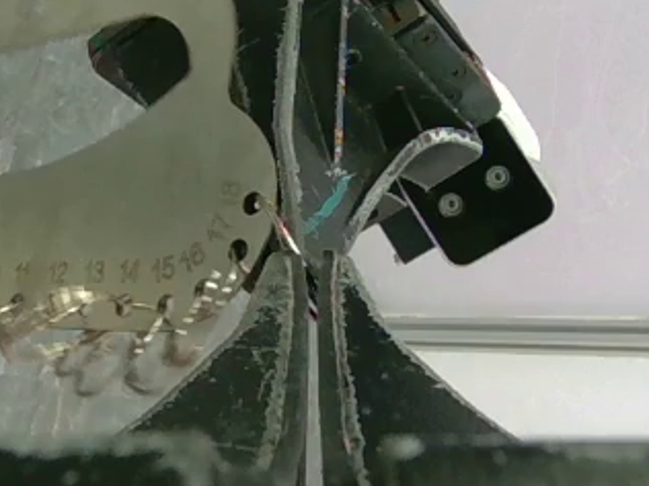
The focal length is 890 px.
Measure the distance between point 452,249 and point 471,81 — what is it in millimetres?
72

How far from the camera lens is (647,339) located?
37.86 inches

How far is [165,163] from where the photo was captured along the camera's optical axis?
17.9cm

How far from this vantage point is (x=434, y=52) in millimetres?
238

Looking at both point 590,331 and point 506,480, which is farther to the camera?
point 590,331

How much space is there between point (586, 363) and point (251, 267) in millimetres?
904

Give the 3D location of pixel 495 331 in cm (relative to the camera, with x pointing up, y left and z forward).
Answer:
(-10.0, -19.9, 104.2)

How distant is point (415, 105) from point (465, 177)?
62mm

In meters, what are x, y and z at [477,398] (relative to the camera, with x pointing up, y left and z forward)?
(-0.176, -0.175, 1.029)

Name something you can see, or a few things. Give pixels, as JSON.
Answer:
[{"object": "flat grey metal keyring plate", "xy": [54, 163]}]

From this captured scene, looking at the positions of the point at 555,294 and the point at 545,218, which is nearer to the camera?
the point at 545,218

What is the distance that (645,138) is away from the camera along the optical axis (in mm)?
777

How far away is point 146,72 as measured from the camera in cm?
20.5

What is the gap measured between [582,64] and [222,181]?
62.8cm

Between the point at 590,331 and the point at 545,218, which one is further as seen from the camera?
the point at 590,331

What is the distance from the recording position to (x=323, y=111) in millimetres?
191

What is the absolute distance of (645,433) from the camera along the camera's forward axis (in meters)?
0.929

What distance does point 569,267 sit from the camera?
0.935 m
